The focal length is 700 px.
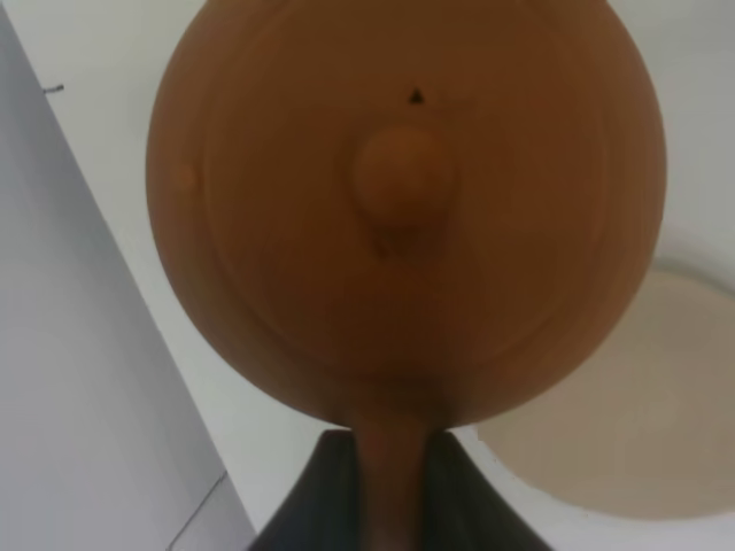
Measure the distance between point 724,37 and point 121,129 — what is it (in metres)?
0.191

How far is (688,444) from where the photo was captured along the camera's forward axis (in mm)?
237

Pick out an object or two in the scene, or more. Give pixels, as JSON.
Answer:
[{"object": "squat terracotta clay teapot", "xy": [402, 207]}]

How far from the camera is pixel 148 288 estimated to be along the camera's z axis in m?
0.274

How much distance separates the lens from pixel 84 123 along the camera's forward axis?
0.813ft

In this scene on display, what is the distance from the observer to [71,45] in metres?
0.235

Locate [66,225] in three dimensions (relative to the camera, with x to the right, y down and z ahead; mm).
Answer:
(-117, -19, 275)

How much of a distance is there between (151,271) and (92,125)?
5.8cm

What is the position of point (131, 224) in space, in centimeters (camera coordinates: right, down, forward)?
(-8.8, -1.8, 26.3)

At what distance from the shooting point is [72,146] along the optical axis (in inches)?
9.99

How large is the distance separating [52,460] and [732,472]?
0.241 metres

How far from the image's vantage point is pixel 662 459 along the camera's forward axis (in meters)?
0.243

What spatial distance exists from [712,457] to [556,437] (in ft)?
0.166

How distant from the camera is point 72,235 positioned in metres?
0.276

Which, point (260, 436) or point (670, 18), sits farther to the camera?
point (260, 436)

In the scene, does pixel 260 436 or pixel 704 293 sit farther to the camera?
pixel 260 436

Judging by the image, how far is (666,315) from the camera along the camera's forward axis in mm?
218
